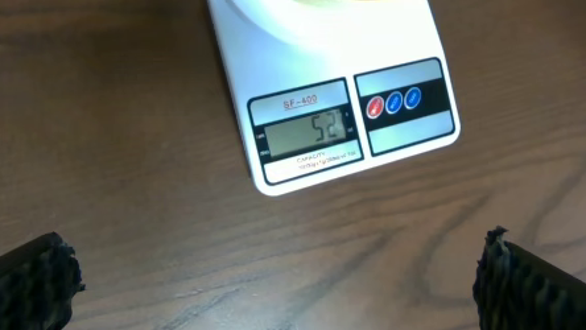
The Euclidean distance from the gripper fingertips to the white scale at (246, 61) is 18.3 centimeters.
